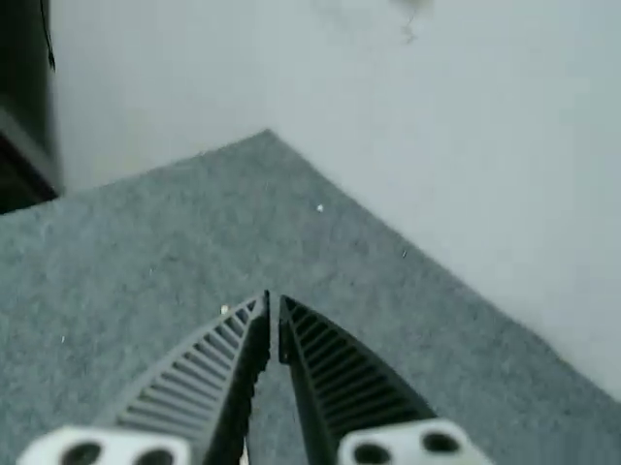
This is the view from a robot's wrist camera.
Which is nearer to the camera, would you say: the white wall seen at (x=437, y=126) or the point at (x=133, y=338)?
The point at (x=133, y=338).
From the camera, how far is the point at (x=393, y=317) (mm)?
381 mm.
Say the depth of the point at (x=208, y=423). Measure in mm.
79 mm.
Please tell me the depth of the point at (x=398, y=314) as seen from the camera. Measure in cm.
38.5 cm.
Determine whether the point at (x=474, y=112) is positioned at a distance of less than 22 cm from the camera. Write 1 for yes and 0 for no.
0
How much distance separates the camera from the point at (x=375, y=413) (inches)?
3.2 in.
